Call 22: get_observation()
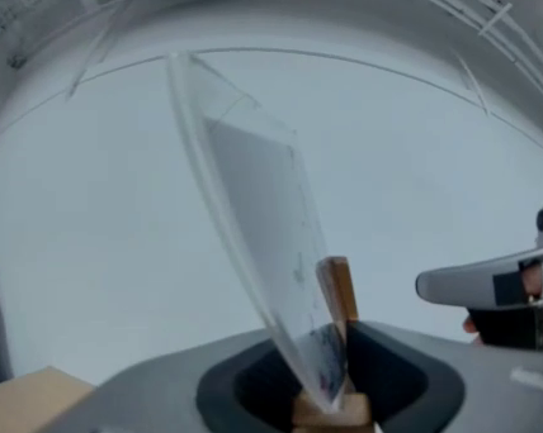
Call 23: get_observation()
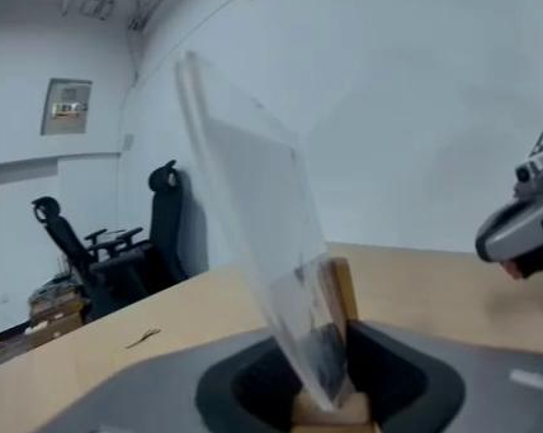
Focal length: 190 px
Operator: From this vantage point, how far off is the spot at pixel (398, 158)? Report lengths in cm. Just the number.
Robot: 47.6
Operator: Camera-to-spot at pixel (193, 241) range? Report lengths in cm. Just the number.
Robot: 122.0
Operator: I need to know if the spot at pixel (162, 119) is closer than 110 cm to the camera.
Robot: no
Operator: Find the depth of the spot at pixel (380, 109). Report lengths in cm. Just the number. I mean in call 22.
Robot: 68.8
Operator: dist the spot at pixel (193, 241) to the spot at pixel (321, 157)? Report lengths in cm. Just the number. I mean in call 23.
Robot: 95.6
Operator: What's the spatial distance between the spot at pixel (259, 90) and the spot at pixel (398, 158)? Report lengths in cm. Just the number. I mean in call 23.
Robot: 63.5
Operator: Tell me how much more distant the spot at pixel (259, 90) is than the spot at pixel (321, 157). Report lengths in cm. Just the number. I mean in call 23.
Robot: 12.9
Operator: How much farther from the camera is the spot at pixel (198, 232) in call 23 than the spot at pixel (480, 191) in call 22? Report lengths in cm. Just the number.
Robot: 60.0
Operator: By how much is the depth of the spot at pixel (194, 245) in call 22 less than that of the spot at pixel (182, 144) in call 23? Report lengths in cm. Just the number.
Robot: 61.6
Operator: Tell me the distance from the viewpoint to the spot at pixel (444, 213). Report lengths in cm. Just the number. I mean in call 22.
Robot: 54.8
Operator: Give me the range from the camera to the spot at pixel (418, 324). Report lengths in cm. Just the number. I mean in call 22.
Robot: 44.4
